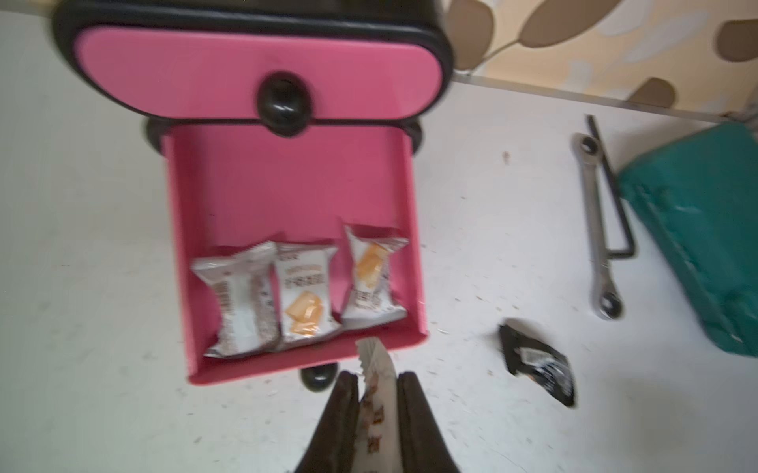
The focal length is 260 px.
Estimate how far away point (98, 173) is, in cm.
26.5
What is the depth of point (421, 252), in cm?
29.2
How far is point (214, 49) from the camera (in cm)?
12.3
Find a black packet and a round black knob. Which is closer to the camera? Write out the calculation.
Black packet: pixel (533, 358), depth ≈ 24.5 cm
Round black knob: pixel (282, 99), depth ≈ 13.3 cm
Depths: 13.3 < 24.5
Closer: round black knob
